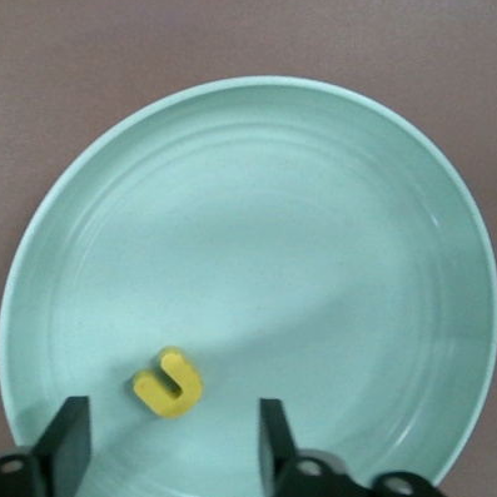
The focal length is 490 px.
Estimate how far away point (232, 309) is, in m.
0.202
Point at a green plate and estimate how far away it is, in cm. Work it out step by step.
Position in the image: (264, 225)
Endpoints: (2, 382), (484, 231)
Size in the image = sqrt((484 - 2)**2 + (382 - 231)**2) = 505 px
True size ~ 19.4 cm
Distance from the camera = focal length * true size / size in the image = 490 * 19.4 / 505 = 18.8 cm
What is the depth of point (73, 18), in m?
0.182
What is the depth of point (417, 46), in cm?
21.1
